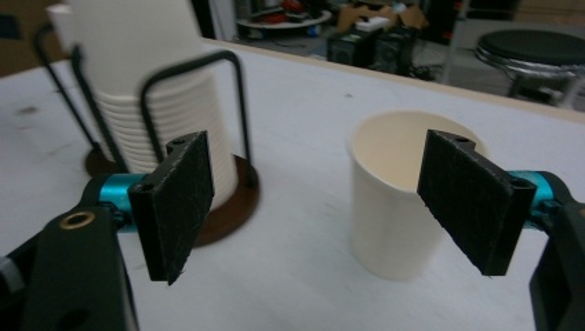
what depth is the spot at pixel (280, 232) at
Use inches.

9 inches

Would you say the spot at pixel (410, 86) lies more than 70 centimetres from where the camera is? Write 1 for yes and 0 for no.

0

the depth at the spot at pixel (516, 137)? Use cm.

32 centimetres

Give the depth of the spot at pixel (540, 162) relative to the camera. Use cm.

28 centimetres

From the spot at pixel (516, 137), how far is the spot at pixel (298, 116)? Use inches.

9 inches

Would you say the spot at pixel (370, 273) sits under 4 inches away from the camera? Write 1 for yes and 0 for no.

0

